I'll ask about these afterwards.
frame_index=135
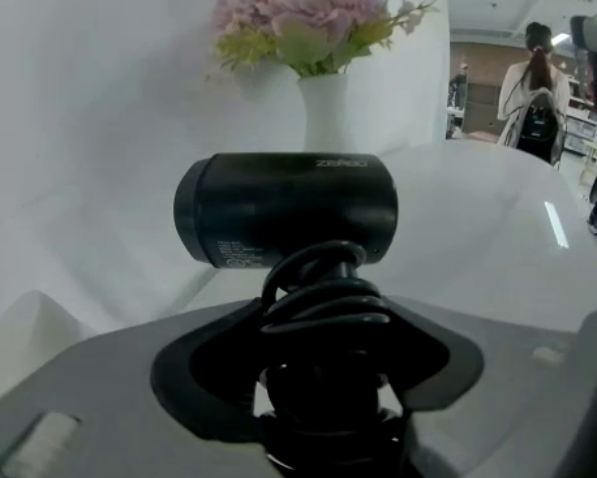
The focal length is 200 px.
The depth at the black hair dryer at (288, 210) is 0.107 m.
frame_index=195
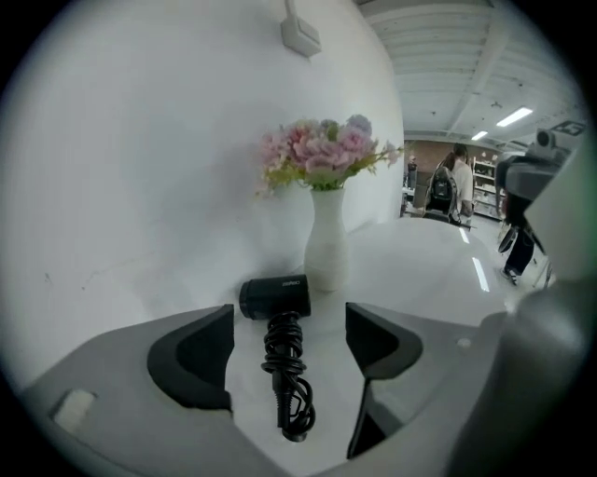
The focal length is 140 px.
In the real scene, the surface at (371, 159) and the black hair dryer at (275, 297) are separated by 0.229 m, point to point.
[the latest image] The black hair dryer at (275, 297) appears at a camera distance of 0.201 m.
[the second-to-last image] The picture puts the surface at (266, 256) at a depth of 0.118 m.
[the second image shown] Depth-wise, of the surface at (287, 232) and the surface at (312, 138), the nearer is the surface at (312, 138).
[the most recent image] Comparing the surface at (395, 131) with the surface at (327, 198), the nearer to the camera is the surface at (327, 198).
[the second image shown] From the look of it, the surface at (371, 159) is 0.148 m from the camera.
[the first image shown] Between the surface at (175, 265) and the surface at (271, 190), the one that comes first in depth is the surface at (271, 190).
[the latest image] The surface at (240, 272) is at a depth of 0.232 m.
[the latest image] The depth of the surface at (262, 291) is 0.208 m.
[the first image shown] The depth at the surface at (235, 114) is 0.208 m.
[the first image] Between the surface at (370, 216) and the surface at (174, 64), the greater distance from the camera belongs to the surface at (174, 64).
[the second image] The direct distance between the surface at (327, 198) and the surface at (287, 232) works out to 0.121 m.
